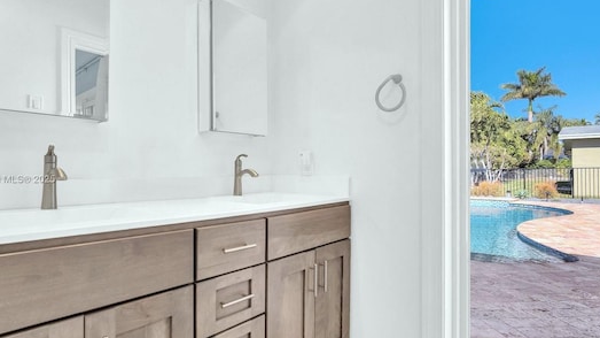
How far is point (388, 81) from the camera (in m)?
1.758
